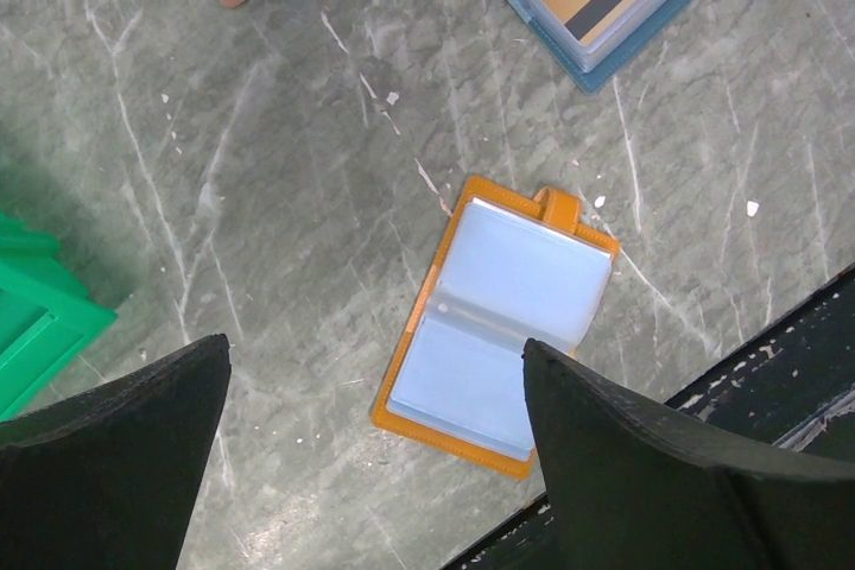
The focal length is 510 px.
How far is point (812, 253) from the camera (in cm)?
33.8
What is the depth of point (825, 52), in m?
0.333
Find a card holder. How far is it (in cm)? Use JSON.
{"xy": [517, 278], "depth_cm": 29.6}
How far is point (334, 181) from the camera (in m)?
0.298
